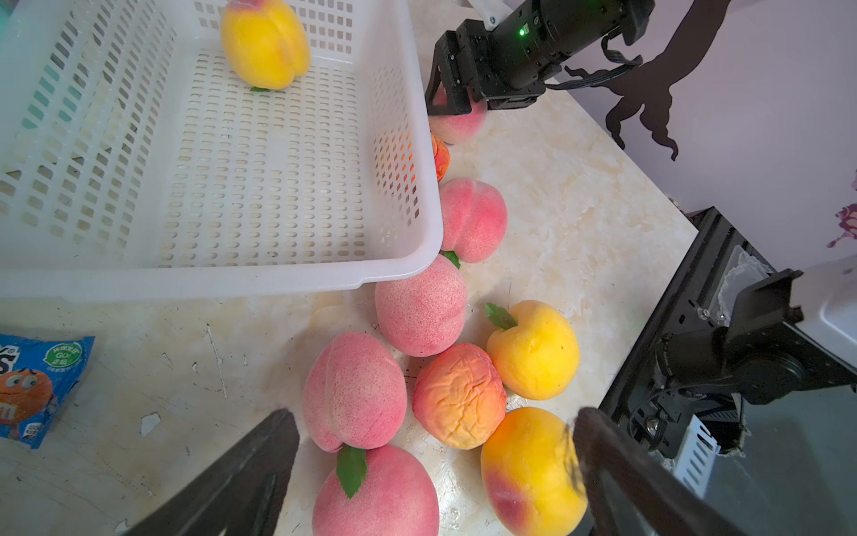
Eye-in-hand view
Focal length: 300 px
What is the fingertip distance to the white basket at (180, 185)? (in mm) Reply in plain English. Looks like 311 mm.
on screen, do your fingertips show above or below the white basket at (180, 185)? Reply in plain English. In the photo, the fingertips are below the white basket at (180, 185).
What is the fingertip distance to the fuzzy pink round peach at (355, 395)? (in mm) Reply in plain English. Looks like 113 mm.
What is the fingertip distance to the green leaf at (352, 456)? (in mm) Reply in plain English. Looks like 127 mm.
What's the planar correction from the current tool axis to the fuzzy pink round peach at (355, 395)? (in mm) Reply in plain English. Move the gripper 49 mm to the left and 72 mm down.
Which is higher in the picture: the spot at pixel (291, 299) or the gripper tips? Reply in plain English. The spot at pixel (291, 299) is higher in the picture.
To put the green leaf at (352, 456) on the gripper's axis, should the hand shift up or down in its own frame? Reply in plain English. For pointing at the green leaf at (352, 456), the required vertical shift in gripper coordinates is down.
